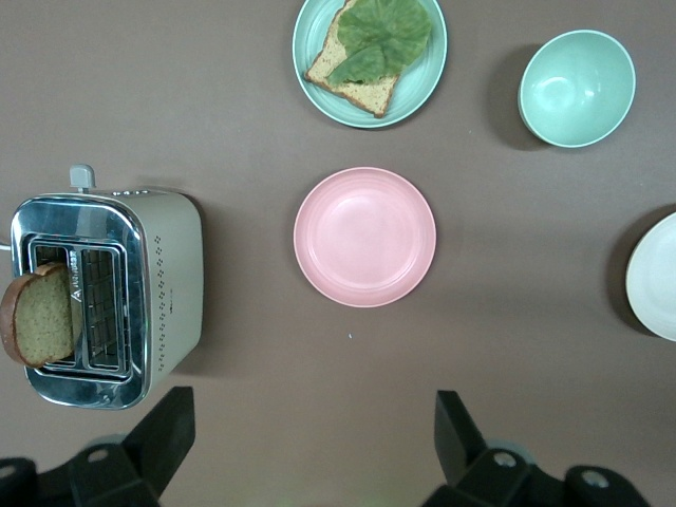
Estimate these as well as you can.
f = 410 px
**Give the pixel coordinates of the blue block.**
No blue block in this image.

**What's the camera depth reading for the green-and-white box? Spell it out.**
Not in this picture.

